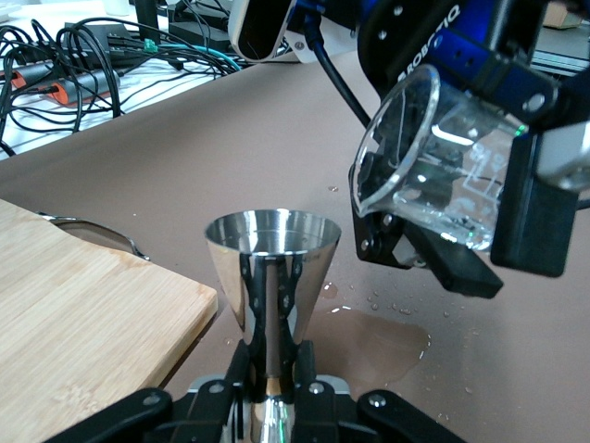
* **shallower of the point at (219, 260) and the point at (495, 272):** point at (219, 260)
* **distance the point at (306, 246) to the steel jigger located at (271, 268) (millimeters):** 36
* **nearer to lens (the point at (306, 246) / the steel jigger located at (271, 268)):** steel jigger located at (271, 268)
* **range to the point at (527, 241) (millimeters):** 124
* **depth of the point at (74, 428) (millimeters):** 96
